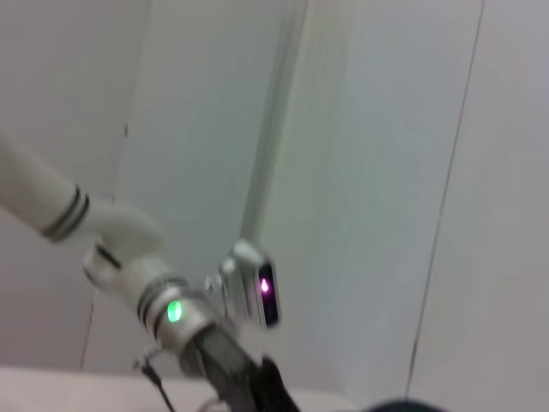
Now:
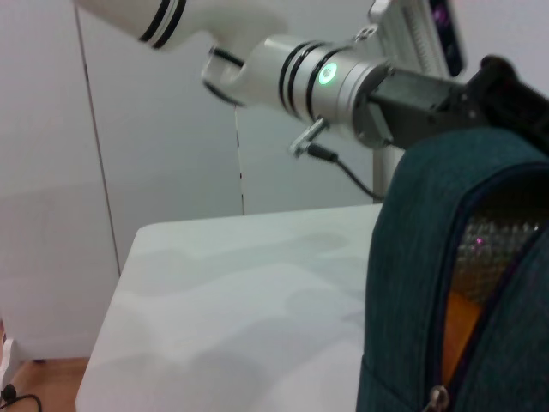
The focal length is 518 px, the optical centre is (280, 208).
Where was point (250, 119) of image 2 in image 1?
hidden
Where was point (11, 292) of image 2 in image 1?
out of view
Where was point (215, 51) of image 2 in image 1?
[101, 250]
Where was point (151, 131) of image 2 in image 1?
[12, 247]
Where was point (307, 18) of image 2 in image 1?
[192, 185]
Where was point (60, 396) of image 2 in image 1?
out of view
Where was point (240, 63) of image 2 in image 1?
[117, 266]
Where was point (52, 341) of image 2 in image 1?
out of view
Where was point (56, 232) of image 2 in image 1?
out of view
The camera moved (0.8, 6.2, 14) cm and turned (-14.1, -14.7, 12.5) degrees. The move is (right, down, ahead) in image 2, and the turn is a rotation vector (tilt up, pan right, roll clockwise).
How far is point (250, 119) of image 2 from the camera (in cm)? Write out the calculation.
In image 1: hidden, so can't triangulate
Estimated depth ≈ 145.1 cm
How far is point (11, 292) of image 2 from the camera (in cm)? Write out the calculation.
In image 1: out of view, so can't triangulate
Estimated depth ≈ 162.0 cm
